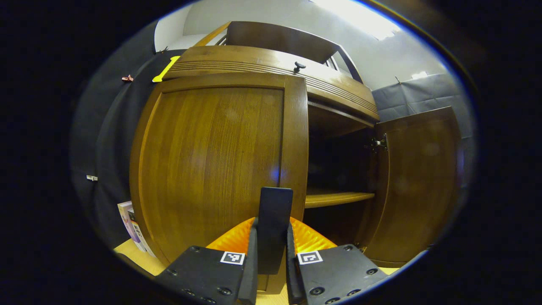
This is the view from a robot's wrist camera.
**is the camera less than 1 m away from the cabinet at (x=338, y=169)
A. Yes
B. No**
A

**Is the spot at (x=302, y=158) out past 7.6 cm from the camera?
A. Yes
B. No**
A

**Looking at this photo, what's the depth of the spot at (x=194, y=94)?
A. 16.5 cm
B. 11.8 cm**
A

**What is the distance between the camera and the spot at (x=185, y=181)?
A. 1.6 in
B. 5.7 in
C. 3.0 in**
B

